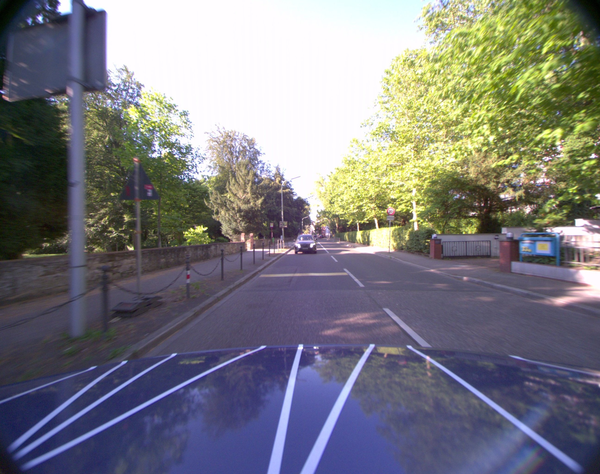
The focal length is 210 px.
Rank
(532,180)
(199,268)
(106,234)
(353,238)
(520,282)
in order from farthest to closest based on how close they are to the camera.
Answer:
(353,238) > (106,234) > (532,180) > (199,268) > (520,282)

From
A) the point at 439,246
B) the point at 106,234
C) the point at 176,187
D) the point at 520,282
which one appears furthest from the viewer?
the point at 106,234

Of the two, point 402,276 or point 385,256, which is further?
point 385,256

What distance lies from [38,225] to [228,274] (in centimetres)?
604

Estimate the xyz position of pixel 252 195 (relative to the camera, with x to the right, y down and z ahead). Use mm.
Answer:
(-5158, -4585, 22160)

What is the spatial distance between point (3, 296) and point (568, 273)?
1363cm

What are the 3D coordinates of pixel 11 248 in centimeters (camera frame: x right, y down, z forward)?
(-820, 26, 597)

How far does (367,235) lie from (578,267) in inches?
809

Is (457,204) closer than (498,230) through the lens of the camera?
Yes

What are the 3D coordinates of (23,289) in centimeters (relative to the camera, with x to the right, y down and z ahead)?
(-596, 107, 453)

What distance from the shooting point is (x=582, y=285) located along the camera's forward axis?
5.63 m

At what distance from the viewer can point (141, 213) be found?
88.0ft

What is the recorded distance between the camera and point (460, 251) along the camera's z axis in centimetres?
1255

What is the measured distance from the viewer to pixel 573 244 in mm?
6839

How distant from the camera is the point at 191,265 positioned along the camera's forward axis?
35.1 feet

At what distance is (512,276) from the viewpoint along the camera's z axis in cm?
745

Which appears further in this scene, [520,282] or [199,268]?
[199,268]

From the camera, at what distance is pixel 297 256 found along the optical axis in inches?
656

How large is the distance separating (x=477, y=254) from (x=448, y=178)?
4.86 m

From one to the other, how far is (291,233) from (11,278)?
203ft

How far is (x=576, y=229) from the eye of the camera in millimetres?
12083

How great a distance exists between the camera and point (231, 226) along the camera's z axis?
2291 centimetres

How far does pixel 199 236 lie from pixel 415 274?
1427 cm
